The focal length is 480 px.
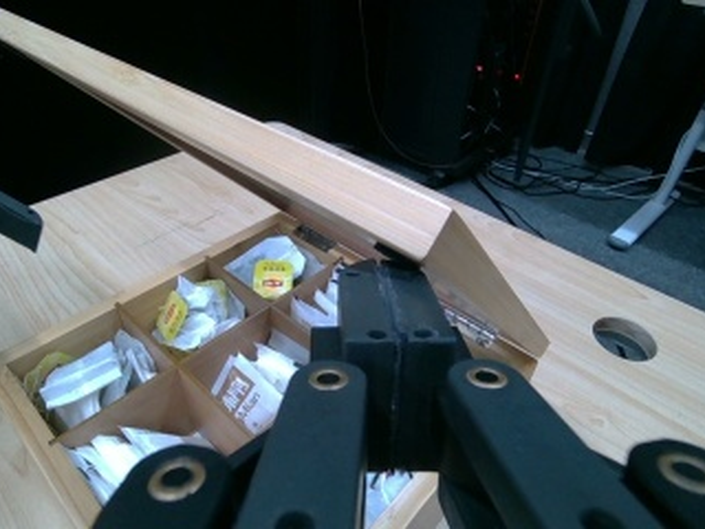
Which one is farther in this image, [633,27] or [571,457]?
[633,27]

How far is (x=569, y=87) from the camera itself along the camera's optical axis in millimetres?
2187

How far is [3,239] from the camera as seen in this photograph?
0.47 m

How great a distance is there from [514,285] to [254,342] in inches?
10.37

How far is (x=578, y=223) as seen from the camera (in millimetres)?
1892

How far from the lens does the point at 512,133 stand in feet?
7.35

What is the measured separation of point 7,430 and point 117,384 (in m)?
0.12

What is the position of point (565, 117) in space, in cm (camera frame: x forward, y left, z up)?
(228.5, -100.4, 69.3)

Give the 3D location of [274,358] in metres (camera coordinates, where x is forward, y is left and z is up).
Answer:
(0.293, 0.048, -0.058)

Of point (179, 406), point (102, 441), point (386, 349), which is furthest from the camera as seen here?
point (179, 406)

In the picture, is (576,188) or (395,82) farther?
(576,188)

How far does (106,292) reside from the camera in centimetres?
41.7

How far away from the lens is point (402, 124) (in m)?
1.91

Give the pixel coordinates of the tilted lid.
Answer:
(236, 155)

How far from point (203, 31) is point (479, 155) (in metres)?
1.20

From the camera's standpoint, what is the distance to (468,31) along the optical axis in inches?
63.20

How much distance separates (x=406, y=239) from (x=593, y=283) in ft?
1.43

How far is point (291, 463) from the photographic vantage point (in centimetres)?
5.4
